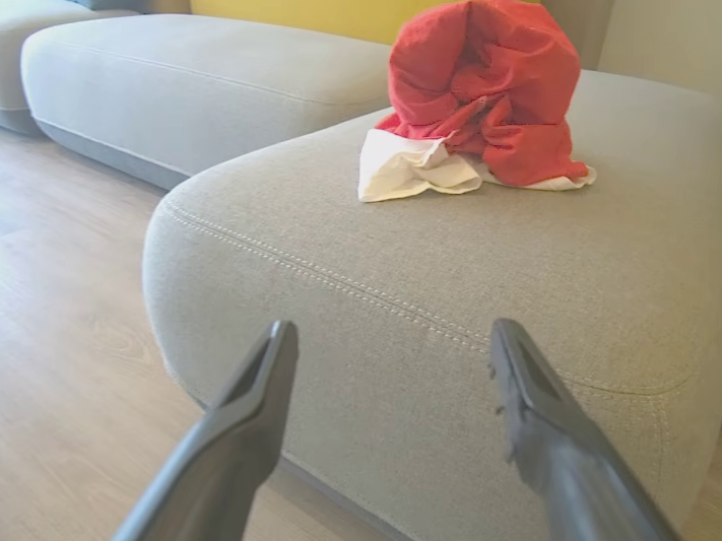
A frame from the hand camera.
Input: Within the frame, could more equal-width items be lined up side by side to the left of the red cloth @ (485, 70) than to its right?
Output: yes
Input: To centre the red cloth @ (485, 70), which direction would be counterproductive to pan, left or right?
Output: left
